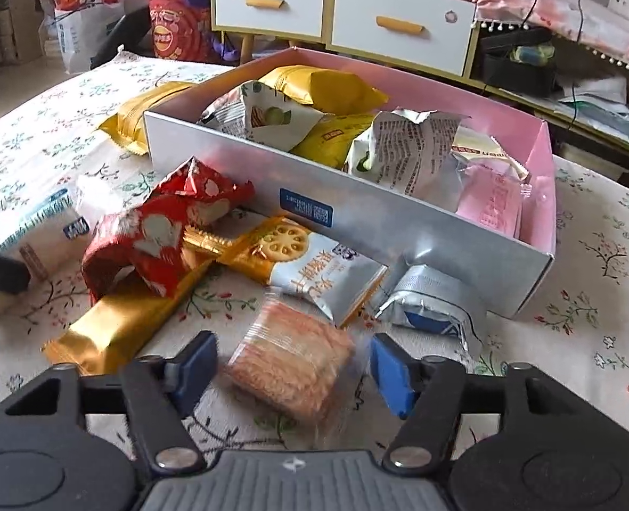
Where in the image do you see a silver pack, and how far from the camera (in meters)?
(430,309), 0.168 meters

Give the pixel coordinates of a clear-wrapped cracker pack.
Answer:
(291,362)

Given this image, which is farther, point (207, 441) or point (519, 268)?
point (519, 268)

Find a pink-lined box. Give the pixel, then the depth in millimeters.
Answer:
[430, 229], 177 millimeters

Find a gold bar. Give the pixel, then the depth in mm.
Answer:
[126, 325], 156 mm

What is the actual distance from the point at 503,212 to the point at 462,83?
870 millimetres

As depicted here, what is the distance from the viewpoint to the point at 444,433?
6.4 centimetres

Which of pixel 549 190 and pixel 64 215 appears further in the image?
pixel 549 190

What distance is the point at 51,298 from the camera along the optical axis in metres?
0.175

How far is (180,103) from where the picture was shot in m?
0.249

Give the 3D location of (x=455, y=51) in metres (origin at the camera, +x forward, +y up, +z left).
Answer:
(0.830, 0.492, -0.348)

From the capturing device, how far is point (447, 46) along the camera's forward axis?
2.724ft

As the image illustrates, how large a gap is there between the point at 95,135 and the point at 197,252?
207 mm

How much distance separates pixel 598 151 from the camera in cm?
81.0

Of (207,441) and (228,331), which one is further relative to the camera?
(228,331)

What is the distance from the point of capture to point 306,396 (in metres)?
0.117

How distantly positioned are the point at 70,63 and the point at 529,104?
1701mm

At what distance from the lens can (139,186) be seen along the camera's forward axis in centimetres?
25.0

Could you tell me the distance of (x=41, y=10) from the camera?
49.74 inches

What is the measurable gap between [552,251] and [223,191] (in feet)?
0.538

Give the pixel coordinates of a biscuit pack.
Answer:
(312,261)

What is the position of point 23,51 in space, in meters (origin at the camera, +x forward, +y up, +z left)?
(1.536, 1.138, 1.595)
